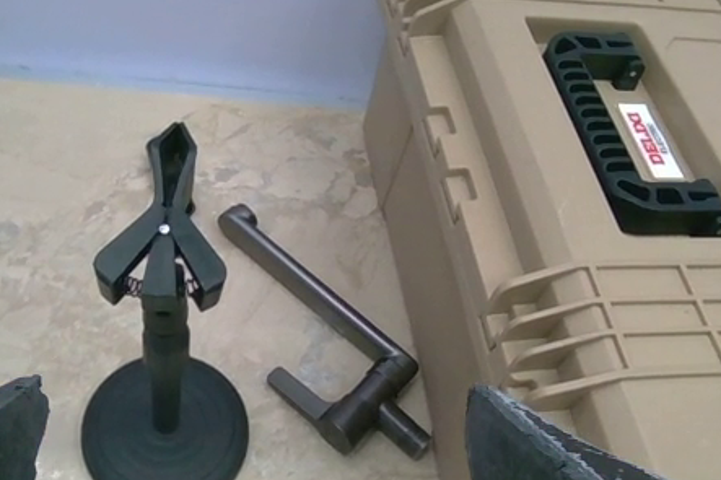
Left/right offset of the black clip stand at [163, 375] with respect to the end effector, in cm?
6.2 centimeters to the left
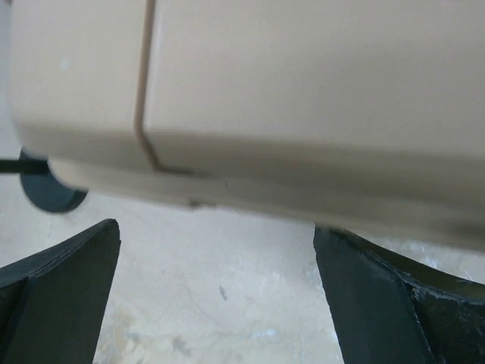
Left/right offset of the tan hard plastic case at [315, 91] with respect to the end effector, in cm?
2.0 centimeters to the right
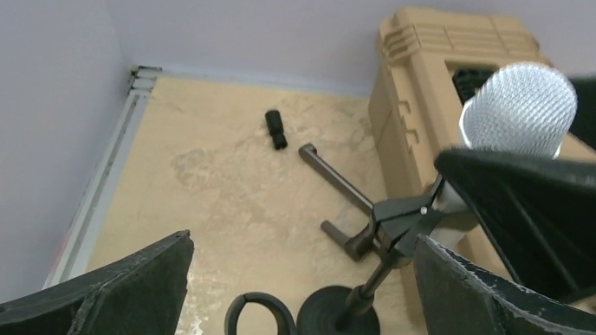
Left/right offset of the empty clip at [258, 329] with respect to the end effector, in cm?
7.5 centimeters to the left
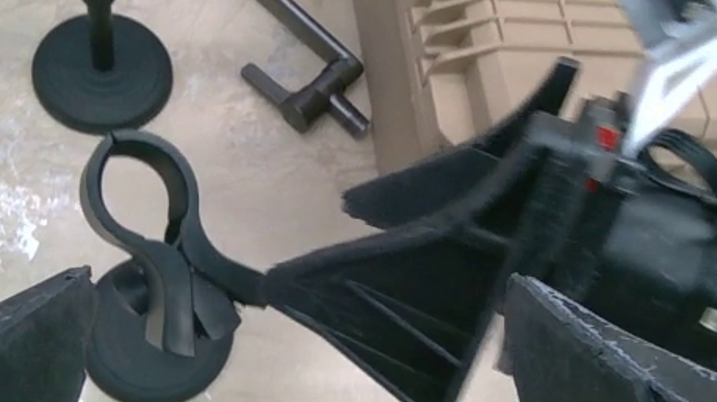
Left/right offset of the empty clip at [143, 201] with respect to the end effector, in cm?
14.3 centimeters to the left
